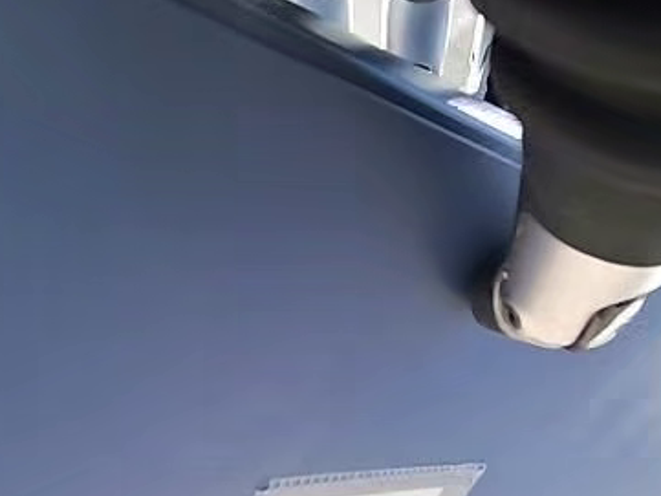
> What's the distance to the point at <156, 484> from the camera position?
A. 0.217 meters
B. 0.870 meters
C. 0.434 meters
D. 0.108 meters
D
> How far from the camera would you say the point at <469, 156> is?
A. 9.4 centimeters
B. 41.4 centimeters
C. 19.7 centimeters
A
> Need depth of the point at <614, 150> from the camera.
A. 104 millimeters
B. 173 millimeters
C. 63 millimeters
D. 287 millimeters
C
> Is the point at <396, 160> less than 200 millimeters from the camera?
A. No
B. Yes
B
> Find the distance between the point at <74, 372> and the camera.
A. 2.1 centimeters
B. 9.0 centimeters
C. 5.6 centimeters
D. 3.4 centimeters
B
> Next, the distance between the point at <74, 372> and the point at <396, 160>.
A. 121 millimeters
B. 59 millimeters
B
